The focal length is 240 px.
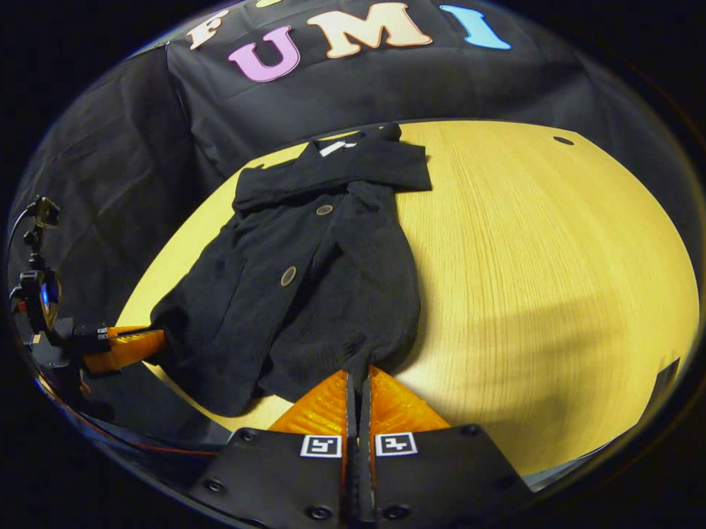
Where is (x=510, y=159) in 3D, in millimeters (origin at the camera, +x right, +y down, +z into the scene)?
(247, -198, 290)

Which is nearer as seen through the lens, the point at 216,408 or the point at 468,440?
the point at 468,440

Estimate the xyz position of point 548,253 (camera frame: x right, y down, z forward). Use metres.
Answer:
(0.175, -0.017, 0.166)

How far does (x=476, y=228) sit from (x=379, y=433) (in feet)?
0.69

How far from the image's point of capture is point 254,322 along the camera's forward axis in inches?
7.49

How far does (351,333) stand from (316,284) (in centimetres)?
6.3

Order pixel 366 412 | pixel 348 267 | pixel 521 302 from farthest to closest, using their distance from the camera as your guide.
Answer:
pixel 348 267 > pixel 521 302 > pixel 366 412

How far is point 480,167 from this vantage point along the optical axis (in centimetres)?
28.9

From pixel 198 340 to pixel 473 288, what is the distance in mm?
261

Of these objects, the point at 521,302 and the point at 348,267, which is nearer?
the point at 521,302

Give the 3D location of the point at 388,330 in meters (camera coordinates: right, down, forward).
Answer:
(0.024, 0.048, 0.153)

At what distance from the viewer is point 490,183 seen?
256mm

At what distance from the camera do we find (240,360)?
0.17 m

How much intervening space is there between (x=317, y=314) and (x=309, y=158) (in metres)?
0.38

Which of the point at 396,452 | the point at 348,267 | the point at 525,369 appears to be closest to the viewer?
the point at 396,452

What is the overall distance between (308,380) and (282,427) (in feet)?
0.25

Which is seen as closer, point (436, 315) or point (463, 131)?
point (436, 315)

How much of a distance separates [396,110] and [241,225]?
0.71 metres

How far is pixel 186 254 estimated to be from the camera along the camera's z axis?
1.185ft

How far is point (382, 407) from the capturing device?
0.301 feet

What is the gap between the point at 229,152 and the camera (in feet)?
2.63

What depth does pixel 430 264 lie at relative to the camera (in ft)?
0.65

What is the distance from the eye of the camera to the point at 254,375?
0.16 meters
